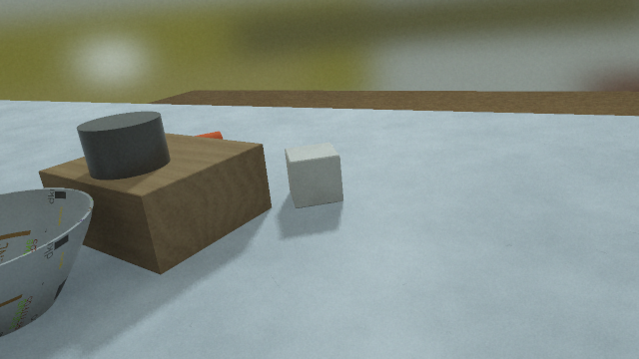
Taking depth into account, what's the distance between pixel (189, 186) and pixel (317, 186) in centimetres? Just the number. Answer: 9
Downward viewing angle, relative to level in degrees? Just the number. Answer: 21
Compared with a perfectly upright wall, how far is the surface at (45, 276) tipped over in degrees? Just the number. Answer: 32
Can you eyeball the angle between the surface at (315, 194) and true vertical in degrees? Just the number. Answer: 0
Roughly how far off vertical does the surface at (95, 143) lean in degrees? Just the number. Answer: 0
